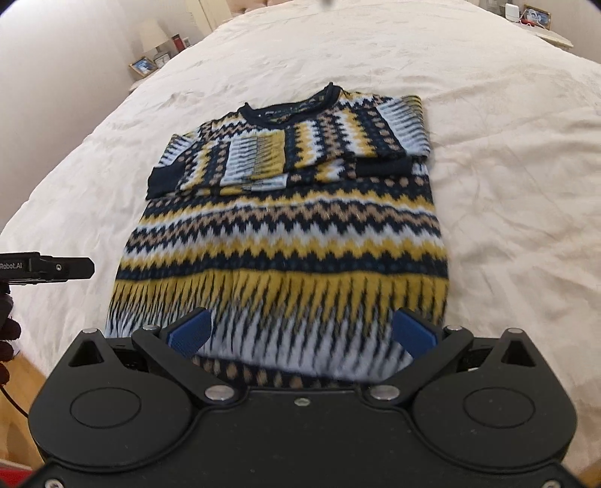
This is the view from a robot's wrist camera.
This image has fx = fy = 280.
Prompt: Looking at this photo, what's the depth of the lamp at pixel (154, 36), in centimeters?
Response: 123.4 centimeters.

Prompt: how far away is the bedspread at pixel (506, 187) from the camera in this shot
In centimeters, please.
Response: 24.3 centimeters.

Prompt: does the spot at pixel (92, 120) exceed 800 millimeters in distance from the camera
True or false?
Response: True.

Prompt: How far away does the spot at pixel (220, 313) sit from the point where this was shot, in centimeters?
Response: 23.9 centimeters.

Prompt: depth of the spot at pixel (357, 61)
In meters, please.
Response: 0.492 meters.

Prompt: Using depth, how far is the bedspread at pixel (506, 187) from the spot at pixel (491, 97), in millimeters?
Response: 203 millimeters.

